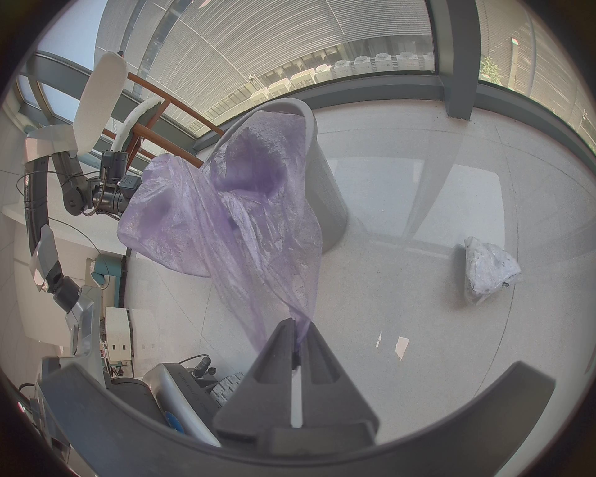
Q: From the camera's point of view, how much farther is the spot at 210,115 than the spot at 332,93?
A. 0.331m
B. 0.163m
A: A
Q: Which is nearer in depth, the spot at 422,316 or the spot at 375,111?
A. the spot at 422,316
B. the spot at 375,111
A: A
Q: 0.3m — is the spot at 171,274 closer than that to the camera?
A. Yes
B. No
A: B
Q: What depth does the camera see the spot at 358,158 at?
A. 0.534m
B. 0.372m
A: B
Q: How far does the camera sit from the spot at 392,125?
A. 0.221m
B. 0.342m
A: B
